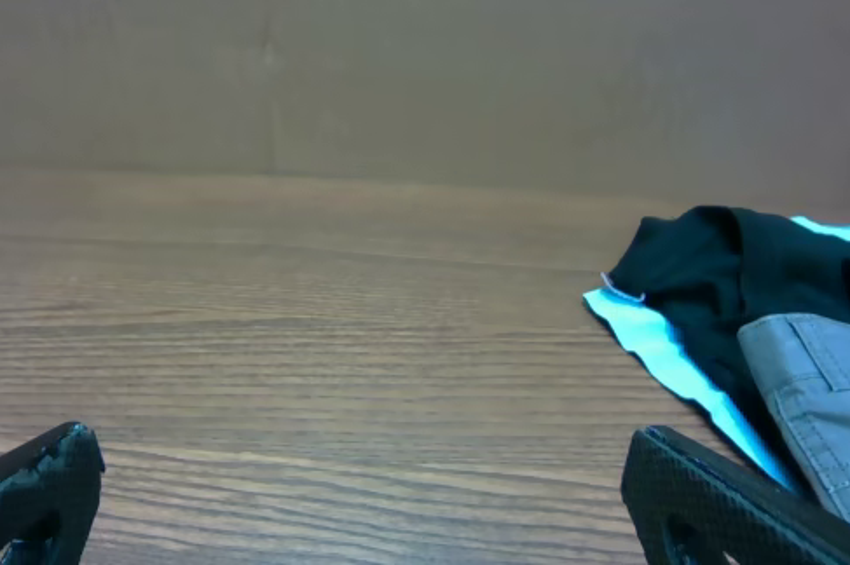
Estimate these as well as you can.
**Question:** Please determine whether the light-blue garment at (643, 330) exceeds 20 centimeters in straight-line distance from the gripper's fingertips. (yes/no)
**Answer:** Yes.

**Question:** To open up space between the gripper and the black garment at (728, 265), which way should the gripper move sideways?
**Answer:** Left.

